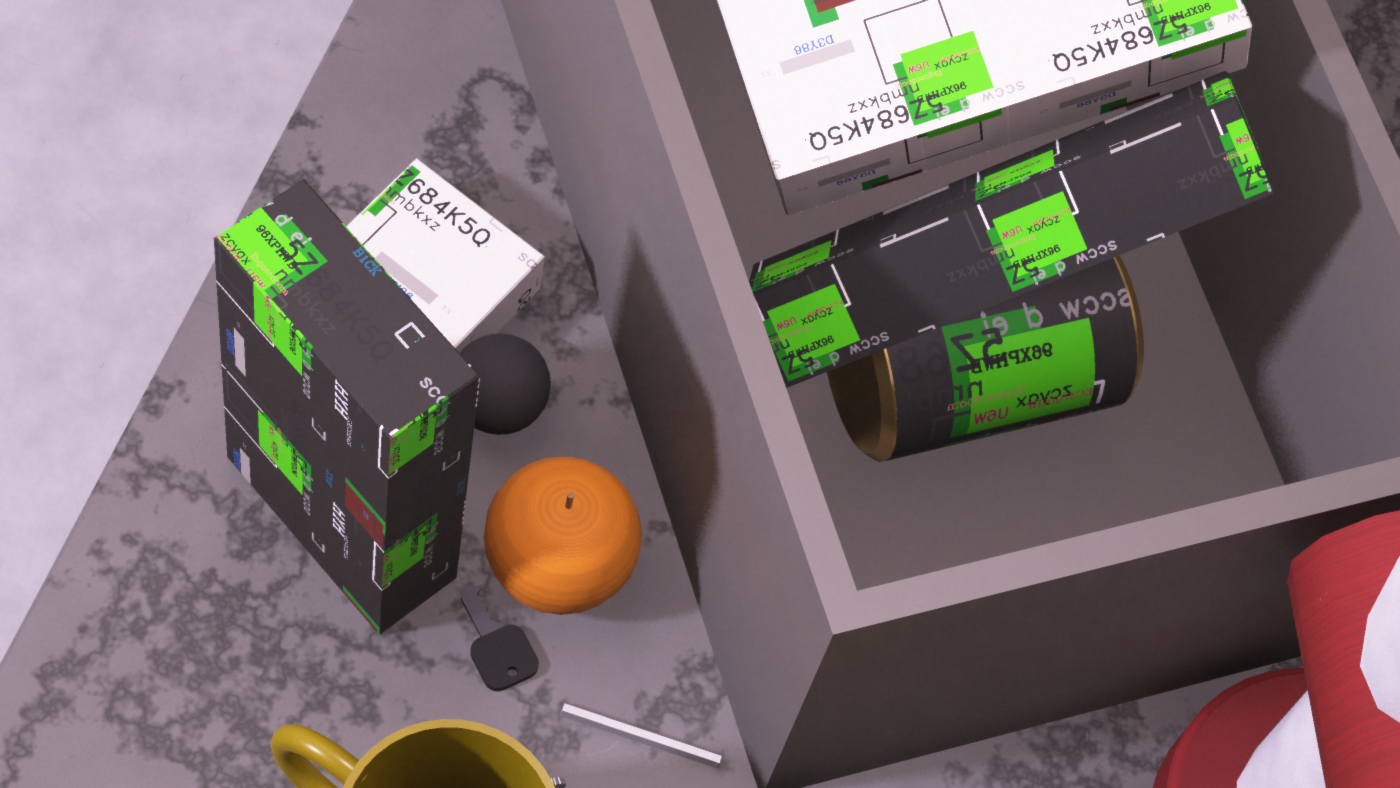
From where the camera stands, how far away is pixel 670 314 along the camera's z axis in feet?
3.495

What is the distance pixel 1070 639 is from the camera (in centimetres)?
103.1

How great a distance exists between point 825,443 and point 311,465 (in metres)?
0.224

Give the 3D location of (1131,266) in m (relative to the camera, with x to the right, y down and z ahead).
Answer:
(0.181, -0.053, 1.215)

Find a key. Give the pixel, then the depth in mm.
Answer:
(498, 646), 1106 mm

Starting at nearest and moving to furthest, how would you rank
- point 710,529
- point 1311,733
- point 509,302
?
1. point 1311,733
2. point 710,529
3. point 509,302

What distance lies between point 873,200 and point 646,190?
18.0 centimetres

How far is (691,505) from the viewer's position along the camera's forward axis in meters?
1.100

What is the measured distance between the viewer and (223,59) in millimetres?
2282

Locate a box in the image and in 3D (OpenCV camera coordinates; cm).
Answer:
[343,404], at (-11.9, 0.4, 96.7)

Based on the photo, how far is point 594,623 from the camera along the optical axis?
111.9cm

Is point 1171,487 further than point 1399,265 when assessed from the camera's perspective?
Yes

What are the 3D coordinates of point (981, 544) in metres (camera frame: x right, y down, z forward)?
(0.112, 0.060, 1.150)

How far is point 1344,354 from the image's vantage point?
1101 mm

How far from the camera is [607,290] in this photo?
3.807ft

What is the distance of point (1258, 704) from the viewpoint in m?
1.099

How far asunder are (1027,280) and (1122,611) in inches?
4.91

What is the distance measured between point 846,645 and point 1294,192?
28.5cm
